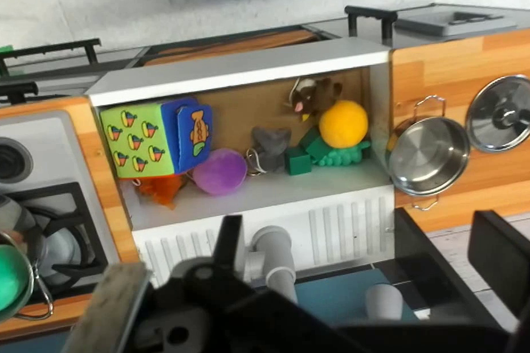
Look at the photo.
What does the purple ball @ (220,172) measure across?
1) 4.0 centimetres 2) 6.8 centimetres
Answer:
2
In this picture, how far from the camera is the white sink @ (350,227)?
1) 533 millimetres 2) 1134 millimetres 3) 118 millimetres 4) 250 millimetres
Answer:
1
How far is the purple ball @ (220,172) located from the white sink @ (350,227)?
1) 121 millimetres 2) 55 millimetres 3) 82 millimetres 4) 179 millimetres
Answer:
4
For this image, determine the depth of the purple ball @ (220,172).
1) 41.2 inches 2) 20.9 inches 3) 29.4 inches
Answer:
2
